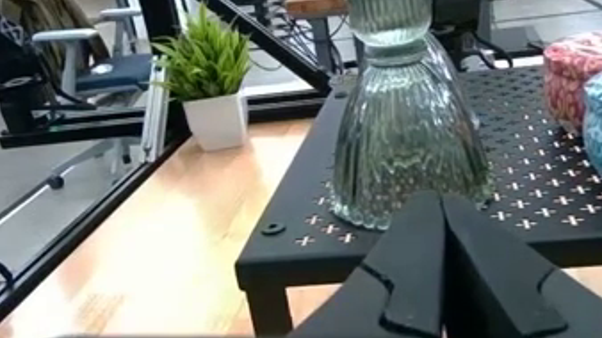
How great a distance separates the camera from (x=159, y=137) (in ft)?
2.326

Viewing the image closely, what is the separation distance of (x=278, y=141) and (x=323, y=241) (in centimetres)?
49.9

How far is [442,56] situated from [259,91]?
0.626 m

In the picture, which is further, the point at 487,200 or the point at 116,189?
the point at 116,189

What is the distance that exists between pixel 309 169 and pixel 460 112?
0.085 meters

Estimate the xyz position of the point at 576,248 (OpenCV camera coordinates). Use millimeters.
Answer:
(89, 26, 179)

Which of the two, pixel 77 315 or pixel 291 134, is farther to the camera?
pixel 291 134

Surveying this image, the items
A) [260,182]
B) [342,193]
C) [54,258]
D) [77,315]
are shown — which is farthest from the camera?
[260,182]

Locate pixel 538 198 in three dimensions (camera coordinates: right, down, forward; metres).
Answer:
(0.089, 0.011, 0.207)

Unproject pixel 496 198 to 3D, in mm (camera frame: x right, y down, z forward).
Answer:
(75, 11, 215)

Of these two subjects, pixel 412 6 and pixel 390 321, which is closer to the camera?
pixel 390 321

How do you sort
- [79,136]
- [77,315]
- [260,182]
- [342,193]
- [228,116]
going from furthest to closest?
[79,136] > [228,116] > [260,182] > [77,315] > [342,193]

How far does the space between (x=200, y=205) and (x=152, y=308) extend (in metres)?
0.159

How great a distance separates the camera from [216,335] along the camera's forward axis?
388mm

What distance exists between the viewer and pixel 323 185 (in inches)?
9.97

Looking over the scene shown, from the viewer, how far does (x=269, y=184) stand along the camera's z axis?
59.7cm

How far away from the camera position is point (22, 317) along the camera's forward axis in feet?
1.493

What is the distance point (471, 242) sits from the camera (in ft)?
0.266

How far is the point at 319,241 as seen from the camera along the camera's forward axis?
0.213 m

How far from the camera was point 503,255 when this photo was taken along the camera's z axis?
3.00 inches

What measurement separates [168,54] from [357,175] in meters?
0.508

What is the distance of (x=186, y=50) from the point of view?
26.41 inches

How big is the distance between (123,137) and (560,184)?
66.3 cm
